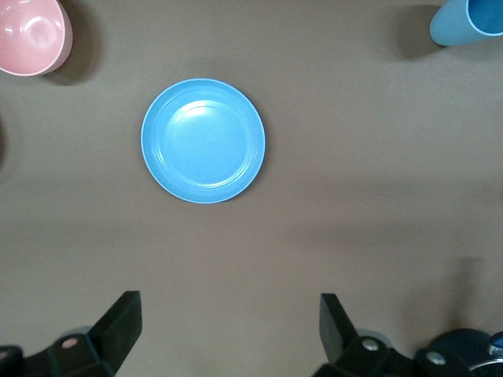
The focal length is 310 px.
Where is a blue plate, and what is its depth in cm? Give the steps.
Location: (203, 137)
Edges: (203, 78), (203, 203)
Apparent size = 203 - 78 = 125 px
Physical size: about 19.9 cm
Depth = focal length * physical size / apparent size = 310 * 19.9 / 125 = 49.4 cm
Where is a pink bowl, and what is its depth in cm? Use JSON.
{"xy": [35, 27], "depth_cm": 46.2}
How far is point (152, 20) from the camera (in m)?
0.47
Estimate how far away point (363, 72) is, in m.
0.48
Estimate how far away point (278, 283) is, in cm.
56.4
